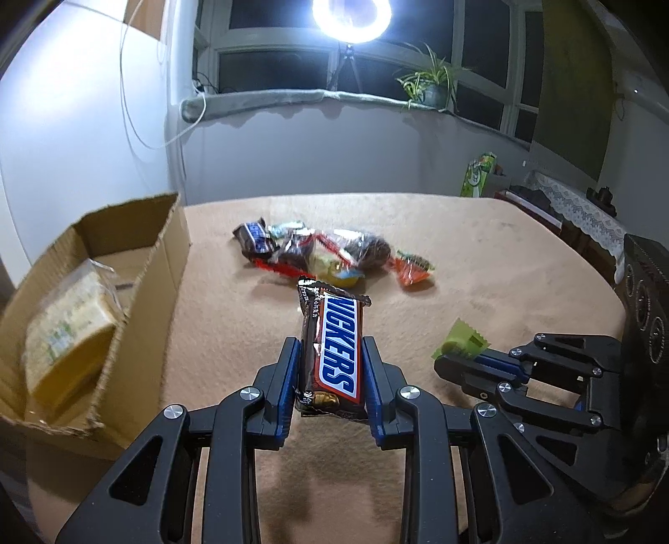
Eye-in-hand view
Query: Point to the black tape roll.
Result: Not in the image.
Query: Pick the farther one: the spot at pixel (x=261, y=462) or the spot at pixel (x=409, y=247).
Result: The spot at pixel (x=409, y=247).
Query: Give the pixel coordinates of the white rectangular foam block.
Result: White rectangular foam block not visible.
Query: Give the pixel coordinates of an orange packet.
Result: (x=412, y=270)
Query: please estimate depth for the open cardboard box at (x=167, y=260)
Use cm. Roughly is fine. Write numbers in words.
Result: Eighteen centimetres.
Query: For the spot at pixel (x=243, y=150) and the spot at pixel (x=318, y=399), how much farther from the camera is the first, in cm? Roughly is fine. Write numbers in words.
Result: Fifty-eight centimetres.
